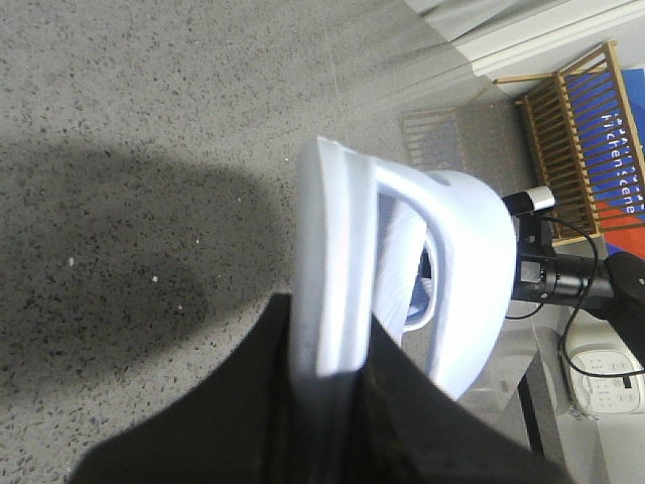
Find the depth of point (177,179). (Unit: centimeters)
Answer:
30 cm
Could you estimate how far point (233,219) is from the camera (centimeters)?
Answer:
33 cm
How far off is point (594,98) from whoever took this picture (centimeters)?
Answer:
145 cm
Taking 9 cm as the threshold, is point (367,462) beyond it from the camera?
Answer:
nope
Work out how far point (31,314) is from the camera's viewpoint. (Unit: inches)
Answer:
8 in
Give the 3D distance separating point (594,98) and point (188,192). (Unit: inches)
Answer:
58 in
